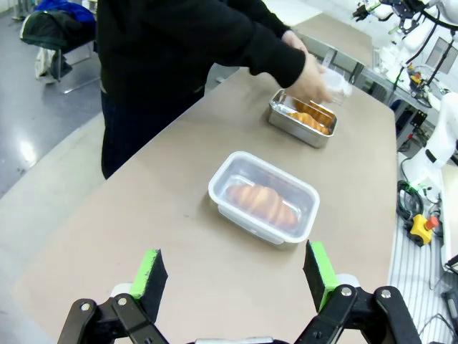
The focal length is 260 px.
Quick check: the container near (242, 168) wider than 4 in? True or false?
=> true
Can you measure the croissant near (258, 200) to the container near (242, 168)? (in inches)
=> 3.0 in
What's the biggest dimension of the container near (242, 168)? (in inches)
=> 7.7 in
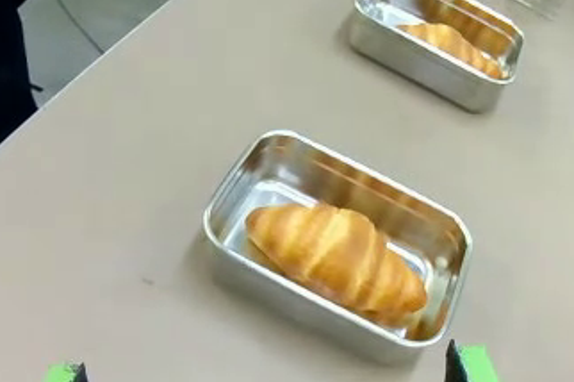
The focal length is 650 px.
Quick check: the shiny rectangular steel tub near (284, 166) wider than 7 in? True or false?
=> false
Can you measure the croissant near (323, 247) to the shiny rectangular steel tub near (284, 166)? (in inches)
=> 3.1 in
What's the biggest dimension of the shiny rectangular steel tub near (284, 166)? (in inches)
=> 7.4 in
